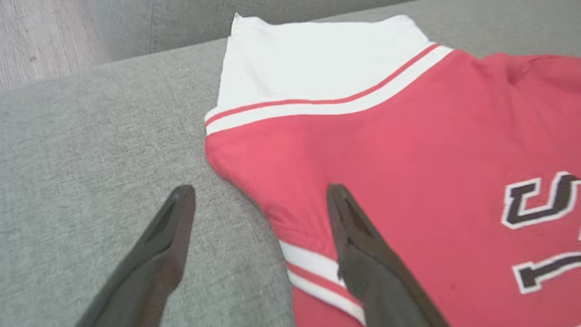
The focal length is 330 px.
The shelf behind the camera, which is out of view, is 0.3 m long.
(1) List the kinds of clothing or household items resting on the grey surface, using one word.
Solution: Jersey
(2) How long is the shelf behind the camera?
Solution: 0.3 m
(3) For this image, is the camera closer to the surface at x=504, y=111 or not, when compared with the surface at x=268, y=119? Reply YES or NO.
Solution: NO.
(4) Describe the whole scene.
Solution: A red garment with white stripes and dark lettering edged in white lies on a grey fabric-like surface. Part of it near the top is plain white. Two dark, blurry gripper fingers reach in from the bottom of the view.
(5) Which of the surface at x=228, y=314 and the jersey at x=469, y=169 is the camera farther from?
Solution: jersey at x=469, y=169
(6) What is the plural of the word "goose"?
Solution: The plural of "goose" is "geese".
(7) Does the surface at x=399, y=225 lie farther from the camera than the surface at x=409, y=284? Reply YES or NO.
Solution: YES.
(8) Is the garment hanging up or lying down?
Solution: The garment is lying down on a grey surface.
